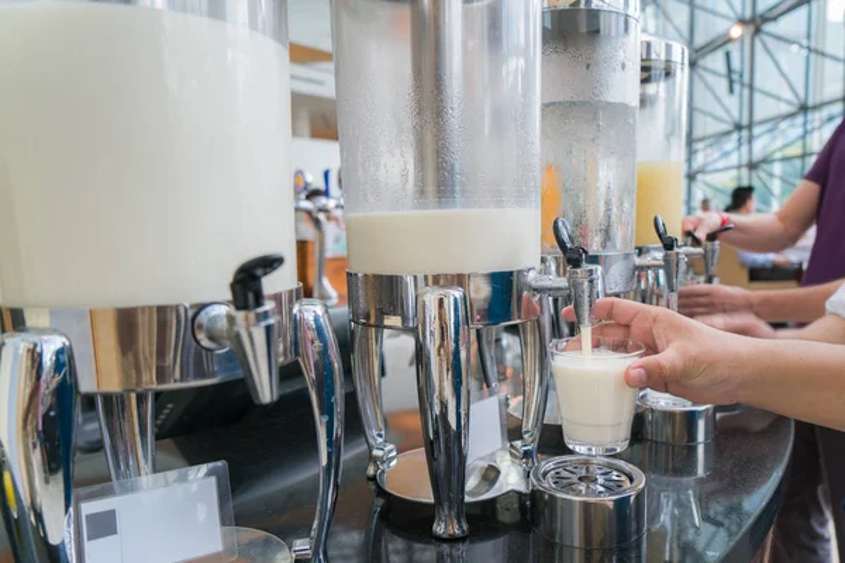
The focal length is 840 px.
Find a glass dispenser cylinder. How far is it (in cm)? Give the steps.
Location: (659, 137)
Edge pixels: (654, 244), (665, 41)
Apparent size = sqrt((665 - 654)^2 + (244 - 41)^2) = 203 px
Real size: about 27.0 cm
Depth = focal length * real size / apparent size = 840 * 27.0 / 203 = 111.7 cm
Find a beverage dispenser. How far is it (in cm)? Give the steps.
Location: (665, 225)
Edge pixels: (656, 37), (673, 442)
Apparent size = sqrt((673 - 656)^2 + (442 - 37)^2) = 405 px
Real size: about 52.8 cm
Depth = focal length * real size / apparent size = 840 * 52.8 / 405 = 109.5 cm
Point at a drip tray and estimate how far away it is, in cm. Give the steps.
Location: (587, 501)
Edge pixels: (531, 494), (644, 510)
Apparent size = sqrt((644 - 531)^2 + (510 - 494)^2) = 114 px
Real size: about 9.0 cm
Depth = focal length * real size / apparent size = 840 * 9.0 / 114 = 66.3 cm
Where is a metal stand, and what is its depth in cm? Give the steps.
Location: (441, 375)
Edge pixels: (435, 535), (447, 276)
Apparent size = sqrt((447 - 435)^2 + (535 - 276)^2) = 259 px
Real size: about 20.9 cm
Depth = focal length * real size / apparent size = 840 * 20.9 / 259 = 67.8 cm
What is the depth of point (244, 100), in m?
0.551
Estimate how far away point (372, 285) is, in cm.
70.6
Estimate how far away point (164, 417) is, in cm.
92.9
